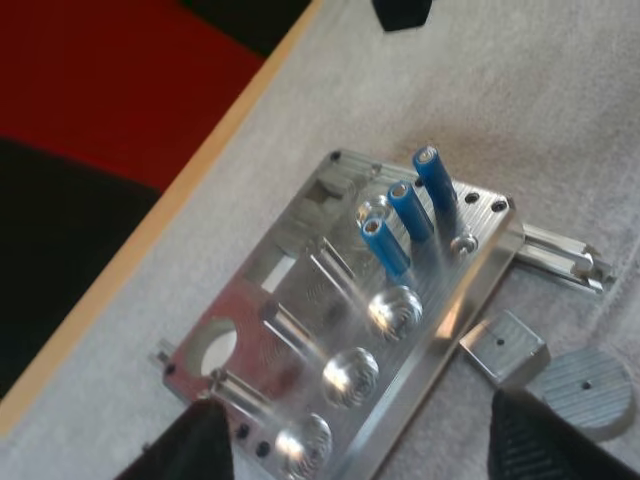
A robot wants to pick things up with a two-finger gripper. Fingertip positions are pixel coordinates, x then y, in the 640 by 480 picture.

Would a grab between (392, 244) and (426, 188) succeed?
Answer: No

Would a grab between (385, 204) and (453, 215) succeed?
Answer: Yes

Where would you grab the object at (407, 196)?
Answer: [[388, 209], [442, 224]]

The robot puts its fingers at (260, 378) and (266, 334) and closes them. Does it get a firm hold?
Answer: No

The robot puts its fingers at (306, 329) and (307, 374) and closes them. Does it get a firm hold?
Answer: No

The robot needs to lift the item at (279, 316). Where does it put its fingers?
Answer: [[272, 351], [309, 309]]

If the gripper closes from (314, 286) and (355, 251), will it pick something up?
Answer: Yes

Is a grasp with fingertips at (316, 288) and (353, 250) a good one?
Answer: Yes

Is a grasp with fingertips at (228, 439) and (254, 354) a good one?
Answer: Yes

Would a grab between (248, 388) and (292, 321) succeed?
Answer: No

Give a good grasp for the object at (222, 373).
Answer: [[229, 370], [253, 421]]

